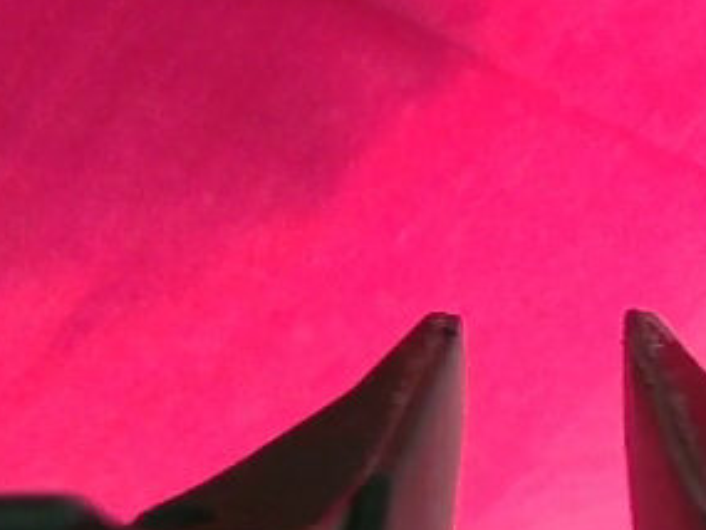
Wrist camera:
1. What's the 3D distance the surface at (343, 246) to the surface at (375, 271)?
0.011 m
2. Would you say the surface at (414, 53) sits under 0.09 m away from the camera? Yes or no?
no
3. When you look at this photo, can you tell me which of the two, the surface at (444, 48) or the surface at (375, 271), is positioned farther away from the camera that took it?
the surface at (375, 271)
